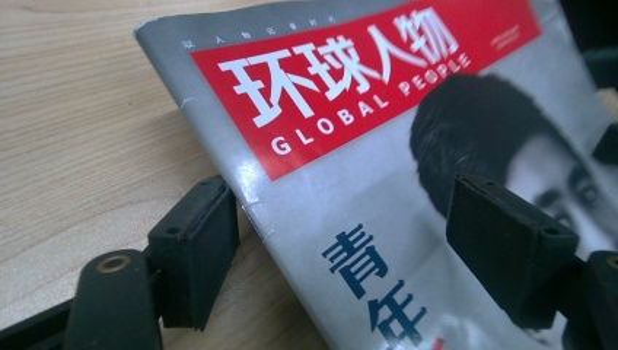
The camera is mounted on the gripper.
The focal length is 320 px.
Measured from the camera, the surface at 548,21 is seven inches away.
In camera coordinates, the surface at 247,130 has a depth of three inches.
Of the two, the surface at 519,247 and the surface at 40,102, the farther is the surface at 40,102.
